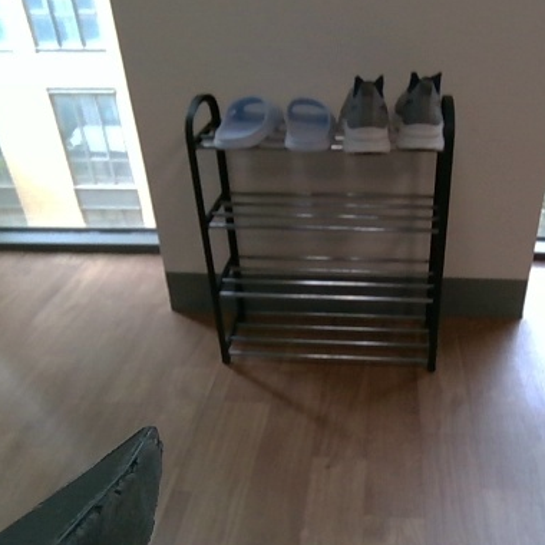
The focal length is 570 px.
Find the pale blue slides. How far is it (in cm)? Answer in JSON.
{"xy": [268, 122], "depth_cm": 112.7}
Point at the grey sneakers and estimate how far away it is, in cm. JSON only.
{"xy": [366, 116], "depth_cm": 106.4}
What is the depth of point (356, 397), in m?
1.203
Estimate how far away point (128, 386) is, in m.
1.240
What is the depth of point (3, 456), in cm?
107.2
